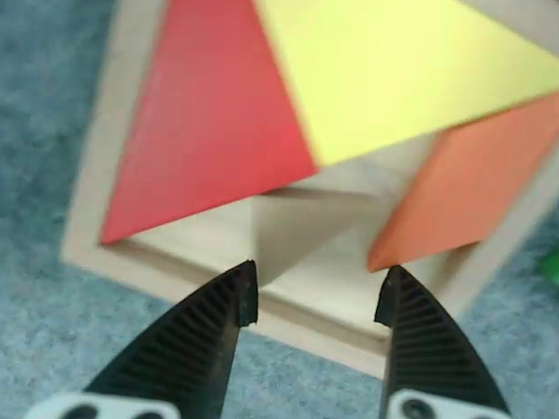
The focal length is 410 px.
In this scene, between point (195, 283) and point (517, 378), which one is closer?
point (195, 283)

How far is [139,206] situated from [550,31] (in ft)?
0.394

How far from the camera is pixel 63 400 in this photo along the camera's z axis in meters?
0.072

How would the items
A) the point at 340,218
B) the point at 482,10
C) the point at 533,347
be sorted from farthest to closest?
the point at 533,347 > the point at 340,218 > the point at 482,10

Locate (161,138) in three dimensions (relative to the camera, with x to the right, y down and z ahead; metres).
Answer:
(-0.034, -0.020, 0.116)

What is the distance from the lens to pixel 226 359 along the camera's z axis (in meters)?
0.100

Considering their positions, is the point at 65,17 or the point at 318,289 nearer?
the point at 65,17

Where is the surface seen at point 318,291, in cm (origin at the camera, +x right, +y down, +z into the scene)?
(1.3, 2.8, 14.2)

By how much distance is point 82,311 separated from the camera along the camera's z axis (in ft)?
0.498

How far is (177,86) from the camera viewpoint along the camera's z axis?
0.109 metres

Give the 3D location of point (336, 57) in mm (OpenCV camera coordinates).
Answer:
(15, -39, 104)

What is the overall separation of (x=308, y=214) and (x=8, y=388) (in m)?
0.152

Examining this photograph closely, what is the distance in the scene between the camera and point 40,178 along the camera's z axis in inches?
5.07

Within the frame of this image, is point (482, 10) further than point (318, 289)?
No

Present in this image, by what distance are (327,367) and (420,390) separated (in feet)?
0.286

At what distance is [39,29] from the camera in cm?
11.1

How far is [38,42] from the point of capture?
4.41 inches

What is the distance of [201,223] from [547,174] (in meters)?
0.103

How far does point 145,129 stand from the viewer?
4.51 inches

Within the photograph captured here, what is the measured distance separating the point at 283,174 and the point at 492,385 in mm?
71

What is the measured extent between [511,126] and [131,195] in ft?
0.359

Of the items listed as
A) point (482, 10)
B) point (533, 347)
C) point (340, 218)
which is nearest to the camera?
point (482, 10)

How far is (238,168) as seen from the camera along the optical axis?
0.118 metres
